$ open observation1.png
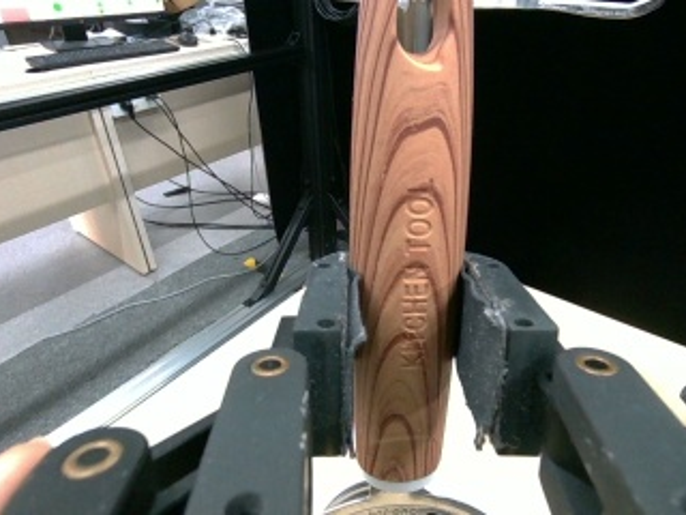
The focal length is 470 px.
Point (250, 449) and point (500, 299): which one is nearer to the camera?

point (250, 449)

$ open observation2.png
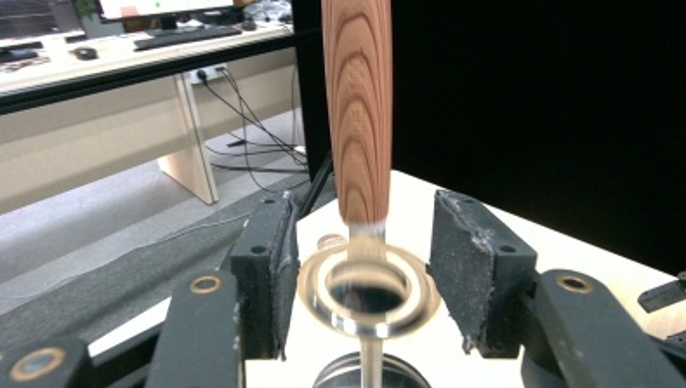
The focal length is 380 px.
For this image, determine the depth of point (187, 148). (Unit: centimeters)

147.1cm

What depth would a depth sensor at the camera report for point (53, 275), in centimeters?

122.4cm

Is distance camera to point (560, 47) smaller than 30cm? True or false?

false

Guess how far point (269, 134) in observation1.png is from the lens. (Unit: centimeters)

135.2cm

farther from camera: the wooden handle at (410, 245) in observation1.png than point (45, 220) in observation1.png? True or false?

false

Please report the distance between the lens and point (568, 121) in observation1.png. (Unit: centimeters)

80.6cm

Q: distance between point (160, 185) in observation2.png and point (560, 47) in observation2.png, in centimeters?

158.6cm

